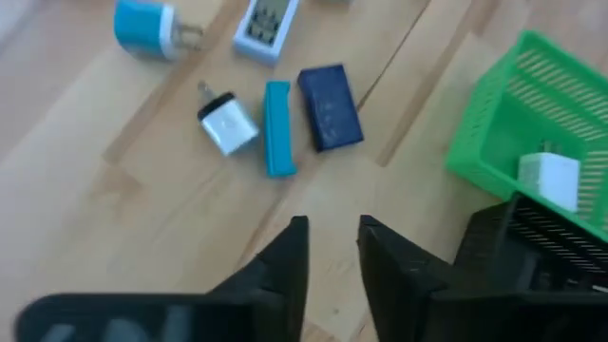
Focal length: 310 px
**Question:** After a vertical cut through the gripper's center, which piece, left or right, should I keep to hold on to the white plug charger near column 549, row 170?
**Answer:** right

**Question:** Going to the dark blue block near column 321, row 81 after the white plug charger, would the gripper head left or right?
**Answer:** left

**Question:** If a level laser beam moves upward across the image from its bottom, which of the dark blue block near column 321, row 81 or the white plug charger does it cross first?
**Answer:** the white plug charger

